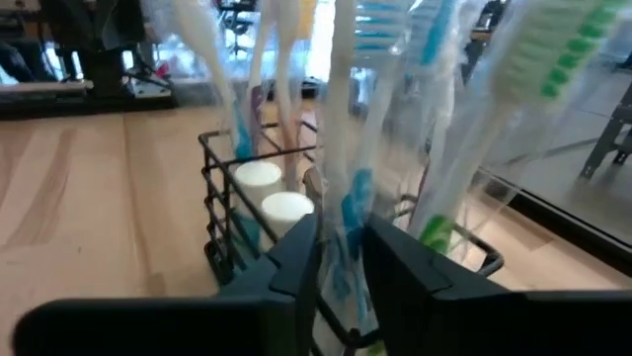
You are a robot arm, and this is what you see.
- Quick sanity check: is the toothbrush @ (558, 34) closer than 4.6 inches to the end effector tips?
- Yes
